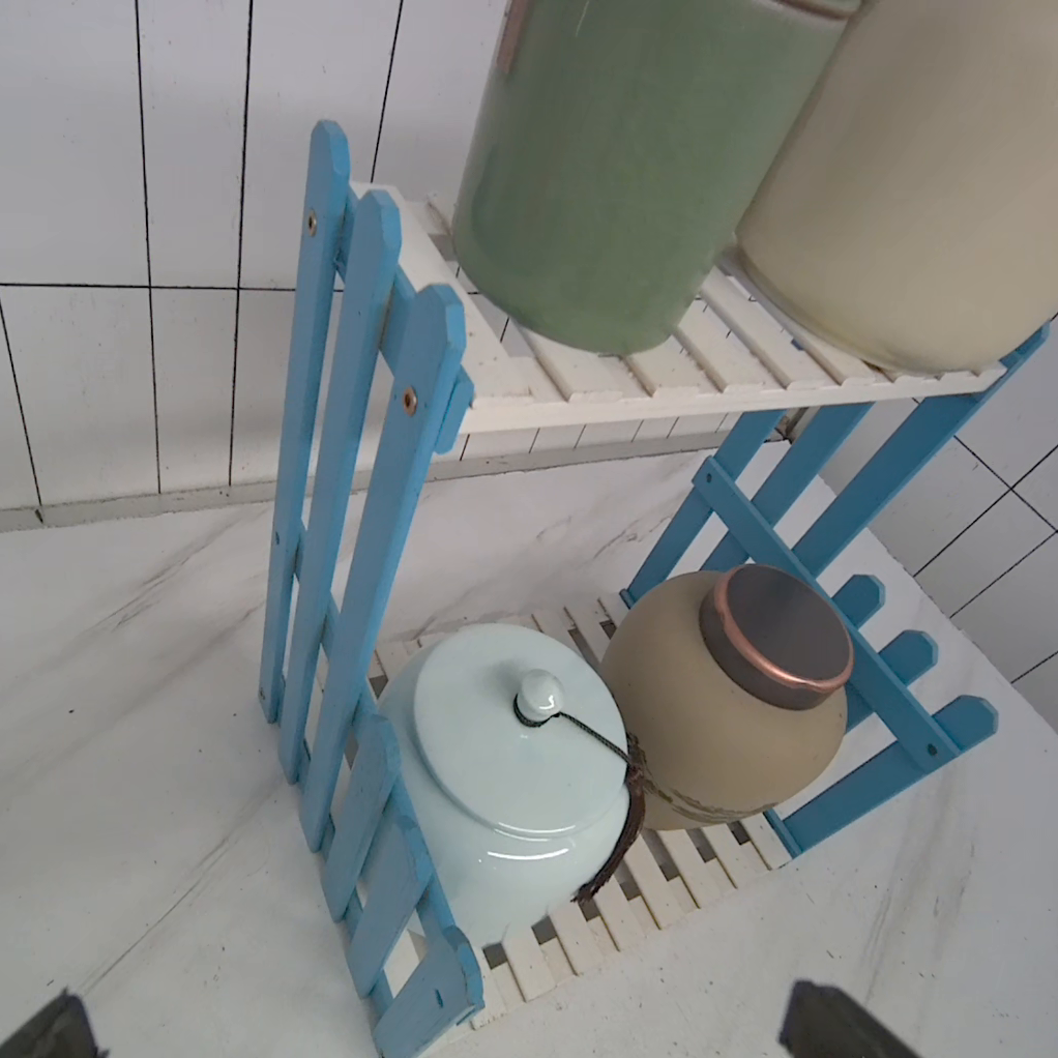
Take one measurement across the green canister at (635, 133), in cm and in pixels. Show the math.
True size ~ 7.3 cm
Opposite edges: (494, 58), (753, 196)
Apparent size = sqrt((753 - 494)**2 + (196 - 58)**2) = 293 px
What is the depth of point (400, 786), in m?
0.24
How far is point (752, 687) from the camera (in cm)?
32.5
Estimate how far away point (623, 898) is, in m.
0.40
